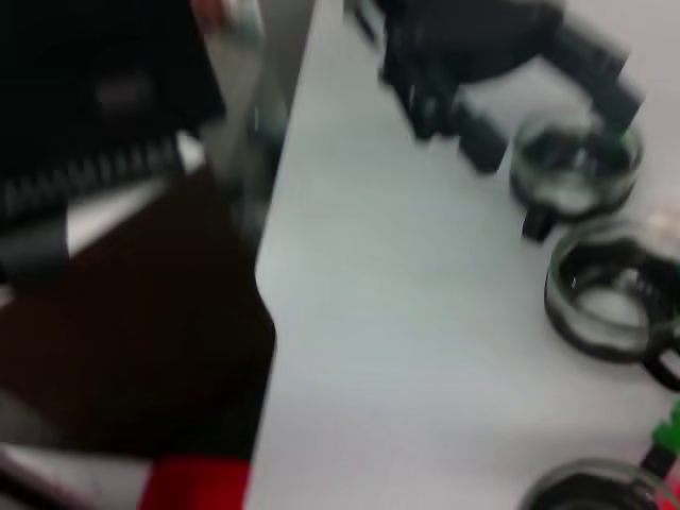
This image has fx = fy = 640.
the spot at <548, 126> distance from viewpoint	0.406 m.
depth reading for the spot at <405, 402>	0.351 m.
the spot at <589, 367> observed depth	0.351 m.
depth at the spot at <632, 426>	0.330 m.
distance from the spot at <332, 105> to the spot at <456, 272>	0.181 m.
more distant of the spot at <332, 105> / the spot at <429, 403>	The spot at <332, 105>.
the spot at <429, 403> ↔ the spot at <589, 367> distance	0.089 m.
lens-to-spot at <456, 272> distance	0.396 m.
